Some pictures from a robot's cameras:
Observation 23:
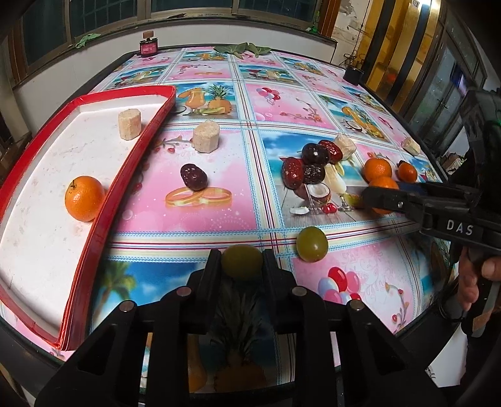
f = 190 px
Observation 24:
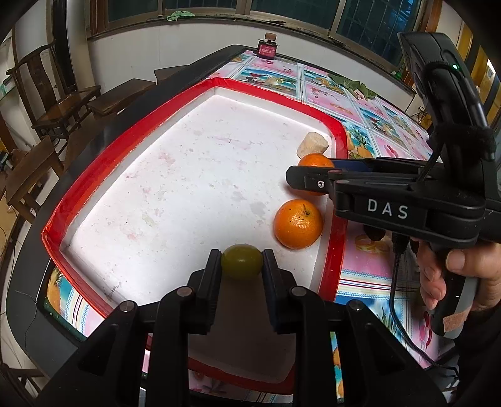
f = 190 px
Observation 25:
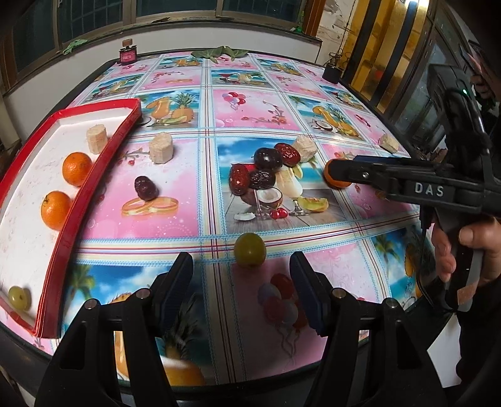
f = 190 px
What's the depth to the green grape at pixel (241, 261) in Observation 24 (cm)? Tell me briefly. Looks like 11.0 cm.
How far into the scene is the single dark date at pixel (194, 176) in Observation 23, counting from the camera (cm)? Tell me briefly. 14.7 cm.
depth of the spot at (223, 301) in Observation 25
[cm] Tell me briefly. 12.4 cm, roughly.
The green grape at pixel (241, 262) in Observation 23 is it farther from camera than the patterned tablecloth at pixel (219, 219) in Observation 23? No
